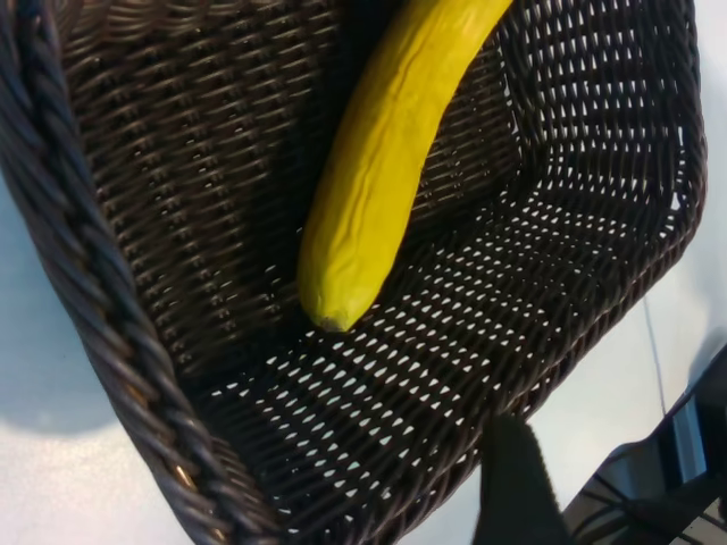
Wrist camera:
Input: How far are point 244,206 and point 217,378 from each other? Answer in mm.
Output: 50 millimeters
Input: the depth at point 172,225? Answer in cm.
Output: Approximately 15.2 centimeters.
